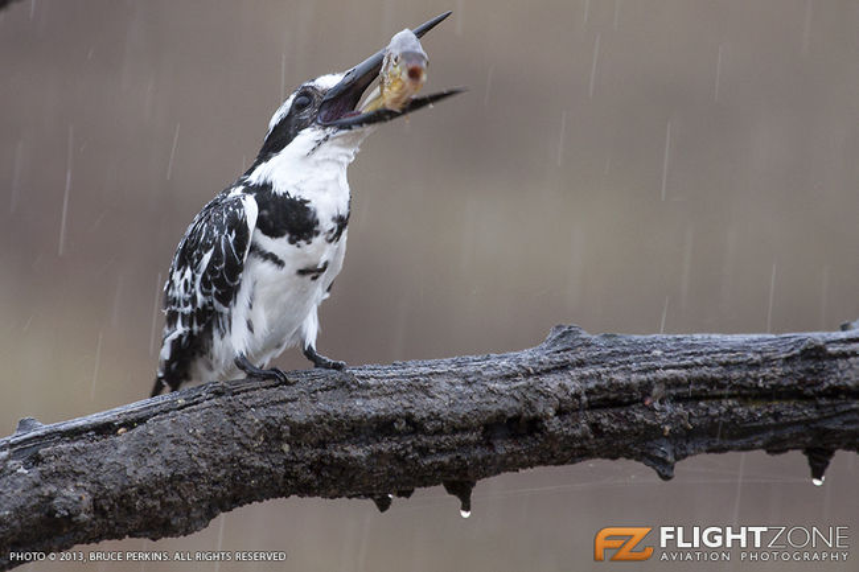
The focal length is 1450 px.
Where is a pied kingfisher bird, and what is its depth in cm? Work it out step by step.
Location: (271, 239)
Edges: (152, 395), (448, 12)
Span in pixels = sqrt((448 - 152)^2 + (395 - 12)^2) = 484 px
Physical span ≈ 20.0 cm
Distance from the camera = focal length * physical span / span in pixels = 1450 * 20.0 / 484 = 59.9 cm
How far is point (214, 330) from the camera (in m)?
0.616
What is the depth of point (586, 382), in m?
0.562
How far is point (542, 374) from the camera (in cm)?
56.5
